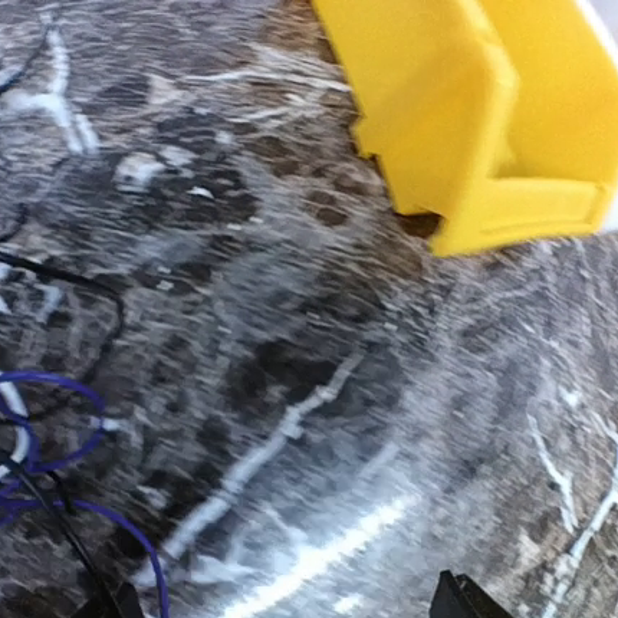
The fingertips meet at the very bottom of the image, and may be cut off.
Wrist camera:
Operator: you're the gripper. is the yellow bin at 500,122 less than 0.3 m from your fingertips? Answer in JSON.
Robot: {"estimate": true}
